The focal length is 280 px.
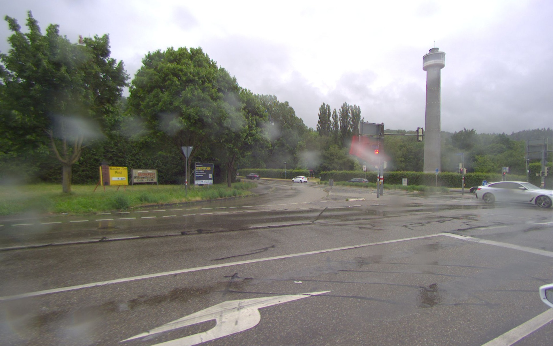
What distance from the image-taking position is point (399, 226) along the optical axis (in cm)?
867

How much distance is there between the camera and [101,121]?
17.9 m

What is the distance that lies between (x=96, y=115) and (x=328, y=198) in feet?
49.6

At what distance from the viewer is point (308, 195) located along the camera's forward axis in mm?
20021

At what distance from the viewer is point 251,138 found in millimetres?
31057

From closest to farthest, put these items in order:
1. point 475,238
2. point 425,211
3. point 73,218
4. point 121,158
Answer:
point 475,238
point 73,218
point 425,211
point 121,158

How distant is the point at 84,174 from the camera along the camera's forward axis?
3666 cm

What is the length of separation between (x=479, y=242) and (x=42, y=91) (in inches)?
716

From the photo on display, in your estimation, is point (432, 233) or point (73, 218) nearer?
point (432, 233)

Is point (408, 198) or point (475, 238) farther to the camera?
point (408, 198)

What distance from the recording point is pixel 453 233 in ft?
24.7

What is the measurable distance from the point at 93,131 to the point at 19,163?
81.1 feet

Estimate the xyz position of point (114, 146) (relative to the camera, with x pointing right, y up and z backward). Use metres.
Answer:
(-22.46, 3.79, -38.86)

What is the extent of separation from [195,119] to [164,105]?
2434 mm

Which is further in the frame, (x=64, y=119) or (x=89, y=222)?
(x=64, y=119)

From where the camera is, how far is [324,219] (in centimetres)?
991

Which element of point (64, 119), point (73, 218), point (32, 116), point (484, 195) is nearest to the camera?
point (73, 218)

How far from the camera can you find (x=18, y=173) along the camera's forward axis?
3268cm

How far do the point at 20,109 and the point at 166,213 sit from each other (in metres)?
8.54

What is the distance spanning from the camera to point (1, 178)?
109 feet

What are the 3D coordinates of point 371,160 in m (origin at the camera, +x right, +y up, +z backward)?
(7.06, 1.05, -21.55)

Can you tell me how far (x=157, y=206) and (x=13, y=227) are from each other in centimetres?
518

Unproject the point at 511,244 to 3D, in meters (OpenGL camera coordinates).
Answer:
(5.34, -1.52, -6.49)
